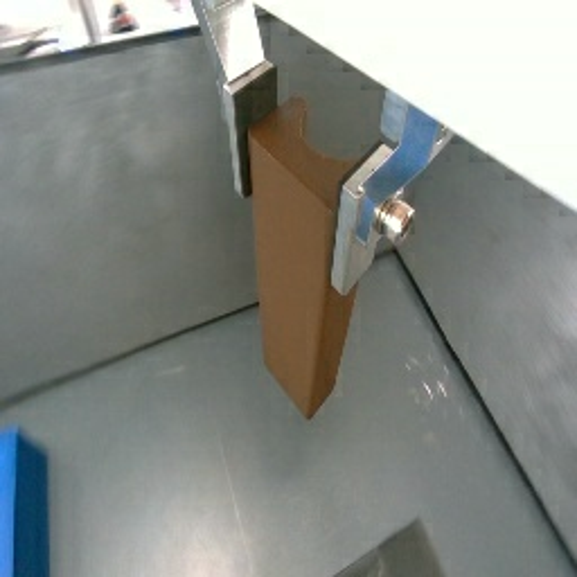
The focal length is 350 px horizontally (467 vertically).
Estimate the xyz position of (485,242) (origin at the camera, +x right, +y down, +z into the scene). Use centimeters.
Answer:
(21.5, -3.7, 36.8)

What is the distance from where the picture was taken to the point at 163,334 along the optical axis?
1.185 feet

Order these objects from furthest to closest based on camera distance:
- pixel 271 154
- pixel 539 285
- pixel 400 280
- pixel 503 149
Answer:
pixel 400 280 > pixel 539 285 > pixel 271 154 > pixel 503 149

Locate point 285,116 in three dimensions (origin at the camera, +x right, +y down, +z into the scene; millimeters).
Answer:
(1, -53, 143)

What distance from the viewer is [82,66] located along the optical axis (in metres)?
0.307

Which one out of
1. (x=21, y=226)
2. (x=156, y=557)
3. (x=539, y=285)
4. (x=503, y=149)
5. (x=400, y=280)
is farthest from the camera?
(x=400, y=280)

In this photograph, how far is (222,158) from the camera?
0.353 m

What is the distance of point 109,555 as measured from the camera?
0.281 m

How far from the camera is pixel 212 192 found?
35.6 cm

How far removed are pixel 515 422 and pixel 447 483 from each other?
0.078m

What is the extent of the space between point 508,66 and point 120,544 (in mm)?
338

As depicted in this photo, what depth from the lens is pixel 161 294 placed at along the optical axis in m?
0.355

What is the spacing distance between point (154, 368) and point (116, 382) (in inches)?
1.47

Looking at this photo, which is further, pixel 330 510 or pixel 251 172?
pixel 330 510

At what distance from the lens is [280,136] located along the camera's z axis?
136 millimetres

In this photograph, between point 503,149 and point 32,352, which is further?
point 32,352

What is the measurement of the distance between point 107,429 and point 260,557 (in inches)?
6.50

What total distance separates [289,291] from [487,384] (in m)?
0.277

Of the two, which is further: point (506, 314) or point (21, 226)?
point (506, 314)

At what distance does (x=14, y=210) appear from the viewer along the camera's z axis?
1.004 ft

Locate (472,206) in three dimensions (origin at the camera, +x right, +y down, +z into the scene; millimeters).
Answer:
(208, -68, 382)

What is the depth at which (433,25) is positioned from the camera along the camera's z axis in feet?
0.228

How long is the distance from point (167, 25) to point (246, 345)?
37.5cm
